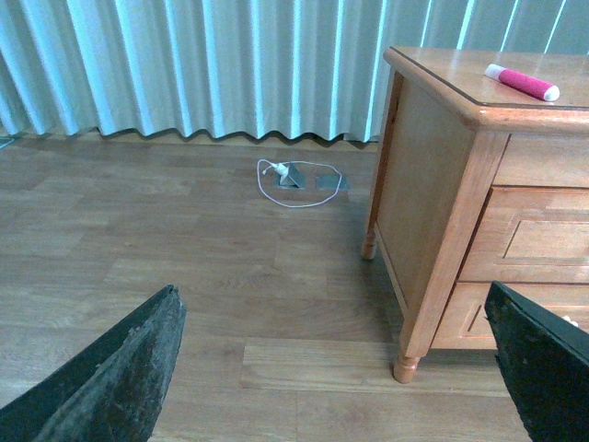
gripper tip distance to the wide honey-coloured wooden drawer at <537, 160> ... 0.415 m.
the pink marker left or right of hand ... Right.
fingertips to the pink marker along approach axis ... 0.337 m.
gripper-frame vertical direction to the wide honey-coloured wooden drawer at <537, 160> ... Down.
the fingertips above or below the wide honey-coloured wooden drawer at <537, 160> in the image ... Below.
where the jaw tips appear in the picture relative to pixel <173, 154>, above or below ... Below.
